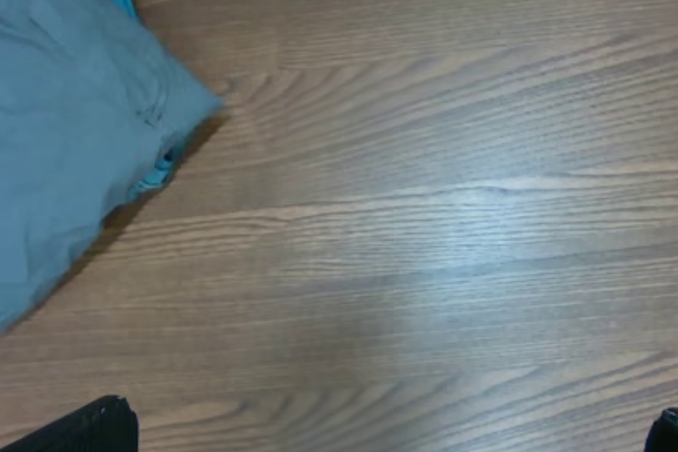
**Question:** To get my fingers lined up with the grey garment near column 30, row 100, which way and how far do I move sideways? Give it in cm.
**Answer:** 27.2 left

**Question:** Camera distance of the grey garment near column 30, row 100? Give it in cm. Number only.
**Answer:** 39.8

